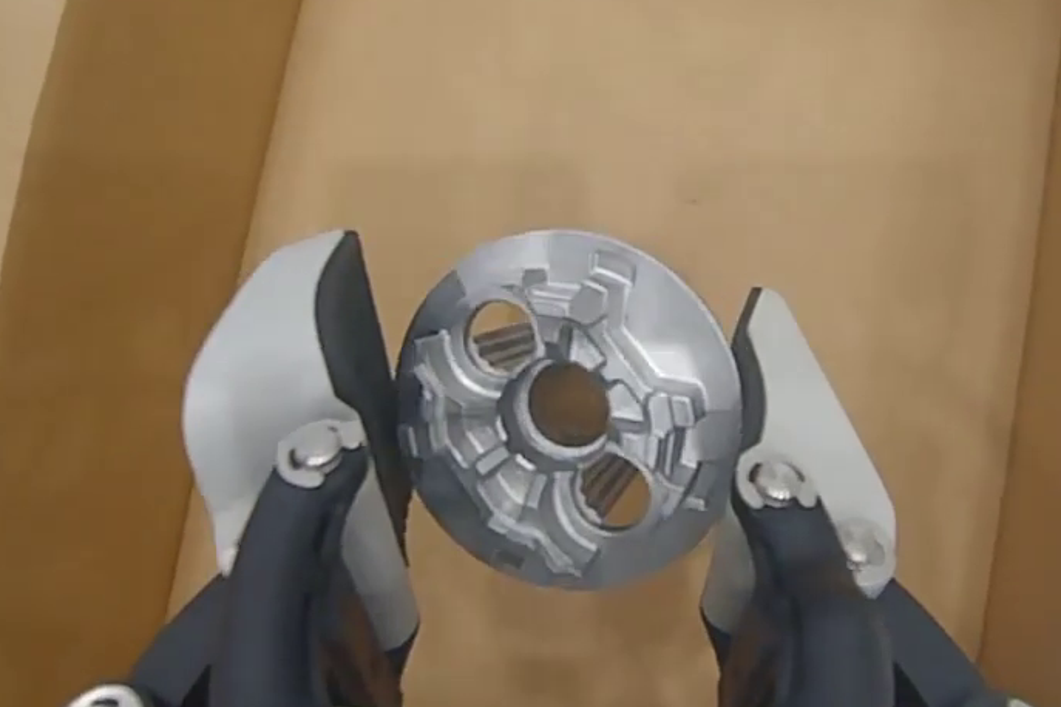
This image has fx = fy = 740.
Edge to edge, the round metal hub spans 5.4 cm.
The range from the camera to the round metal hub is 11.8 cm.
